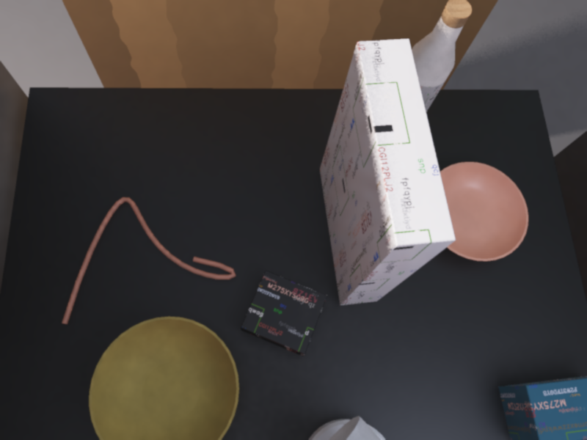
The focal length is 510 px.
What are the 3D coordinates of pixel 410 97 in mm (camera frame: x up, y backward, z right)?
(114, -476, 109)

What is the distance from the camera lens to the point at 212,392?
2.122 ft

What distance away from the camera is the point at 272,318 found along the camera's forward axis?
66.3cm

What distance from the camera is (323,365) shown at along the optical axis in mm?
677

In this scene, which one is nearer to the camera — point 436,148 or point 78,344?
point 78,344

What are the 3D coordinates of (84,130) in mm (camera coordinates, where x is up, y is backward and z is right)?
(134, -762, -310)

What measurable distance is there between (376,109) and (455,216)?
0.345m

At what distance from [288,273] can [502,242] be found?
31.1cm

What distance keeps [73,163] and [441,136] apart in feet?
1.829

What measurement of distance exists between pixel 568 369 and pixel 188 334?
51.3cm

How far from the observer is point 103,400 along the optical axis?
24.07 inches

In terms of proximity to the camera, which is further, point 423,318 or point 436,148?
point 436,148

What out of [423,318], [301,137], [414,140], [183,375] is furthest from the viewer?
[301,137]

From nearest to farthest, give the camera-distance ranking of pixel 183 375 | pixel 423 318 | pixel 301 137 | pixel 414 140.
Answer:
pixel 414 140 < pixel 183 375 < pixel 423 318 < pixel 301 137

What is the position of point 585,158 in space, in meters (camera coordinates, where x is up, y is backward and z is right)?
(0.122, -1.022, 0.582)

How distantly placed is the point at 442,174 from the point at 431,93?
0.387 feet

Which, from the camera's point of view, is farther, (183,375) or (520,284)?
(520,284)

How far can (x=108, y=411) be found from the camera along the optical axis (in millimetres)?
612

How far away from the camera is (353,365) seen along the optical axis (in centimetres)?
68.0

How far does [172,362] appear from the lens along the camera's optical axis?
0.660 metres

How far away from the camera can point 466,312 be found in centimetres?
71.5

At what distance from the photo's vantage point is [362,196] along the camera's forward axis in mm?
528

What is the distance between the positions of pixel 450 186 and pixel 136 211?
45.9cm
